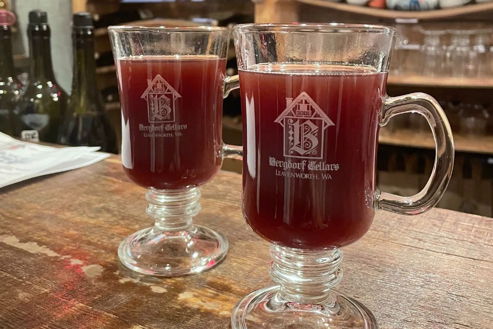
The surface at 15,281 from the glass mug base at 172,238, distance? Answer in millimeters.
100mm
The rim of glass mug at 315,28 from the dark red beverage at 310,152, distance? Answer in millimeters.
55mm
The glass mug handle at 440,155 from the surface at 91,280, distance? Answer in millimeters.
193mm
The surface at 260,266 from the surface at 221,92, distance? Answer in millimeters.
103mm
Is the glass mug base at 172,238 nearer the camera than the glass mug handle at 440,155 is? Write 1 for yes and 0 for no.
0
